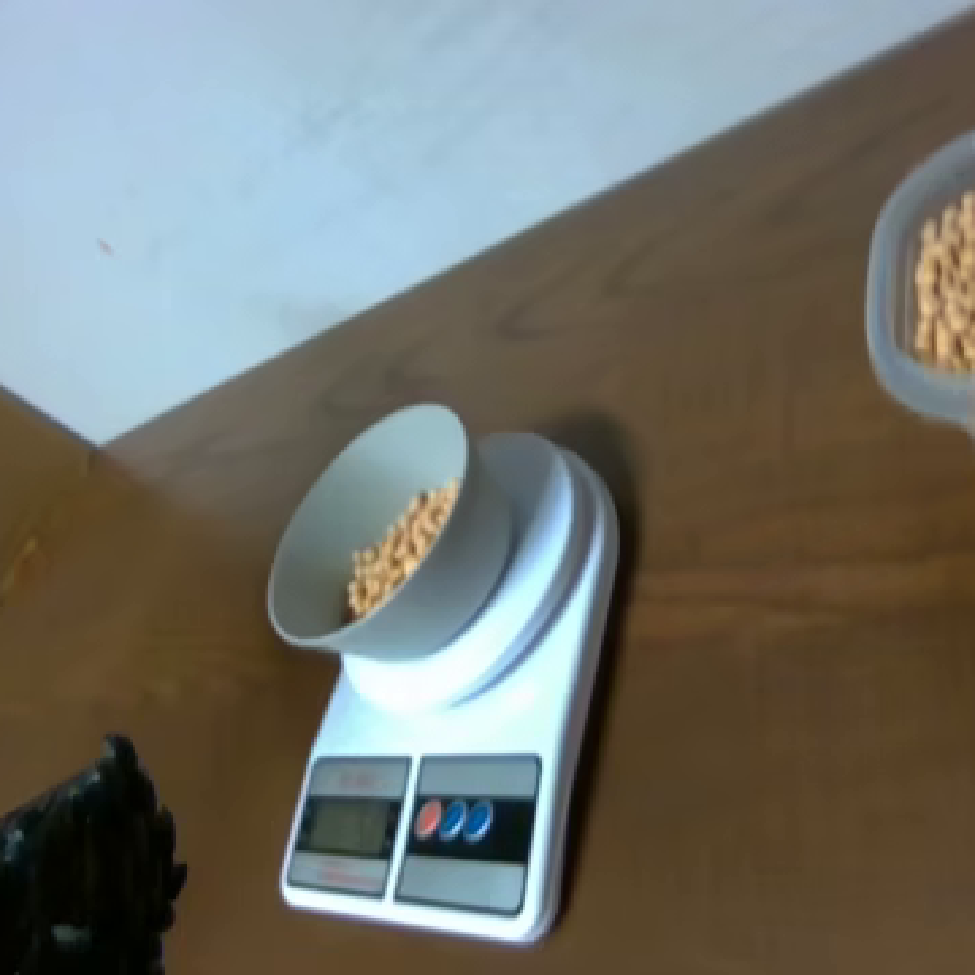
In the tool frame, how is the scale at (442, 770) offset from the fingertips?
5.3 centimeters to the left, 18.5 centimeters down, 20.5 centimeters forward
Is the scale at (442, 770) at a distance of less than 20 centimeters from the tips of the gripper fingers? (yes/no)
No
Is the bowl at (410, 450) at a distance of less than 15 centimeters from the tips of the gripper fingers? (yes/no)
No
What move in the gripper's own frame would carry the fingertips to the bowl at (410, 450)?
7.8 centimeters to the left, 9.1 centimeters down, 31.9 centimeters forward
